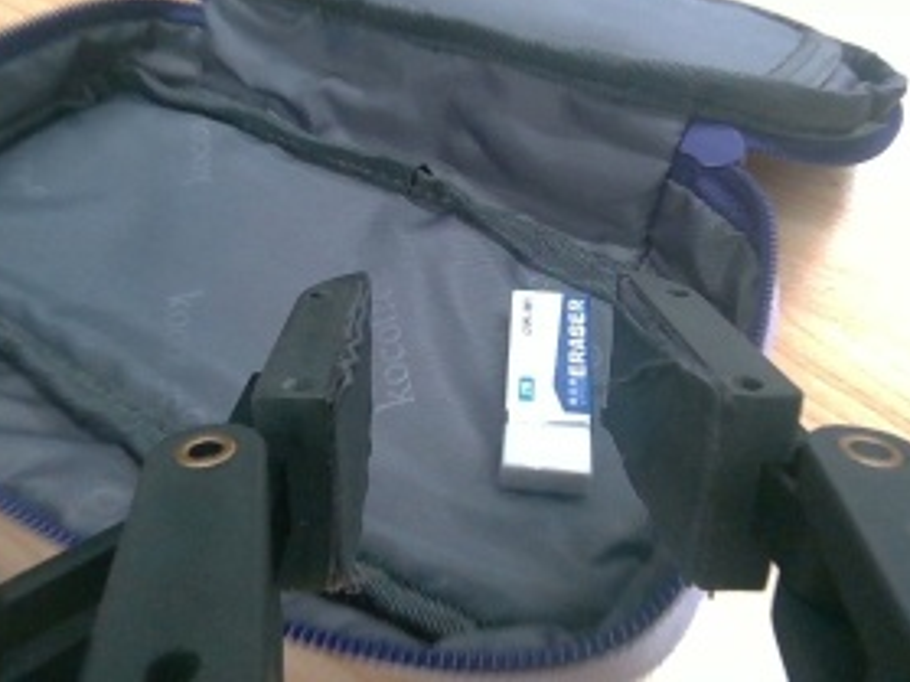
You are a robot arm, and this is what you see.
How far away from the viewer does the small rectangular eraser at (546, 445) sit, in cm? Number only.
13.8

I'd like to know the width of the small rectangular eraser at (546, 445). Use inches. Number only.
0.7

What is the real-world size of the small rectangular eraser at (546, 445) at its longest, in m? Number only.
0.044

